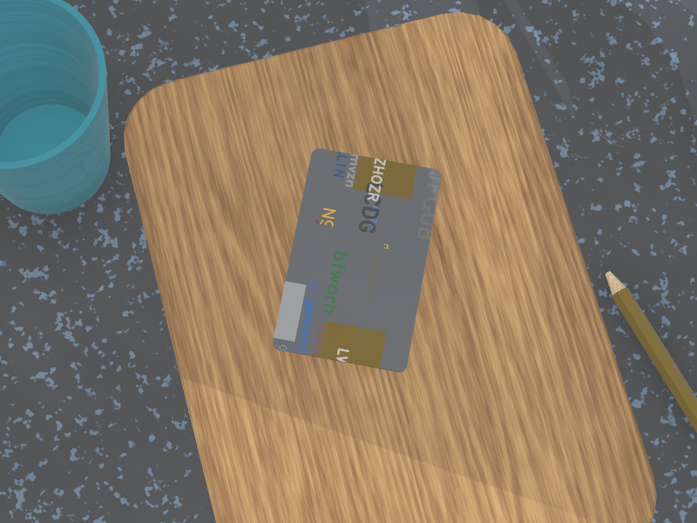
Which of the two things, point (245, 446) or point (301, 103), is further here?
point (301, 103)

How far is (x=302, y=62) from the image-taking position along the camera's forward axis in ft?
2.160

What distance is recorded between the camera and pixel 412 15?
2.701ft

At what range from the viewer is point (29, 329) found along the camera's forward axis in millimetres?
776

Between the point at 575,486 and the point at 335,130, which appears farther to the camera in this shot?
the point at 335,130

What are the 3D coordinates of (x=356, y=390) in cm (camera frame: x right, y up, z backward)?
(0.3, -5.1, -62.0)

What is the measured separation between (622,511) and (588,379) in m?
0.053

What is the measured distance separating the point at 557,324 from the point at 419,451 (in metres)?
0.075

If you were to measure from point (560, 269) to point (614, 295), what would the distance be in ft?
0.488

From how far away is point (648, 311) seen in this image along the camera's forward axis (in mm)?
780

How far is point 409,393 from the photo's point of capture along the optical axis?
62.0cm

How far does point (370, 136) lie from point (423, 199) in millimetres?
35

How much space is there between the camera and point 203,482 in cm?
75.5

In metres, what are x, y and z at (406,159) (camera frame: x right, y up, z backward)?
(0.024, 0.042, -0.647)

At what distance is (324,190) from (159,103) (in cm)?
7.9

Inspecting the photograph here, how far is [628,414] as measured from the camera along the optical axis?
0.618 meters

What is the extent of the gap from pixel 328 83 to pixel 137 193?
0.301 ft

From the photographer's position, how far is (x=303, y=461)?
61.2 centimetres

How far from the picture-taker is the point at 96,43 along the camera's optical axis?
704 millimetres

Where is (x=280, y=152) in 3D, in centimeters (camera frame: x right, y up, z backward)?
(-2.8, 4.5, -64.7)
